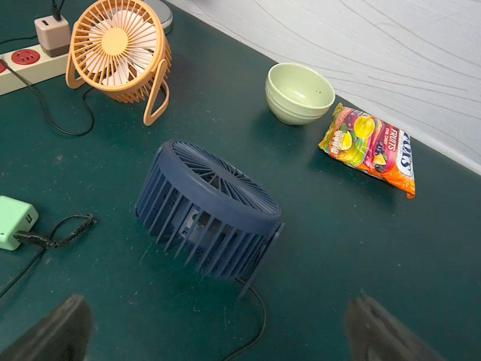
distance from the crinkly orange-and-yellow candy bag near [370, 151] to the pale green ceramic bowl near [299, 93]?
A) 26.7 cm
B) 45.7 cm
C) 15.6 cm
C)
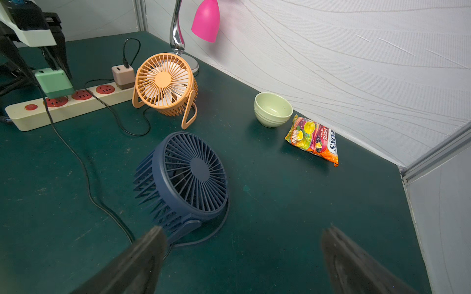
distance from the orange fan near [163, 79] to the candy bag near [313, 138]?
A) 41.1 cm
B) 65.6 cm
A)
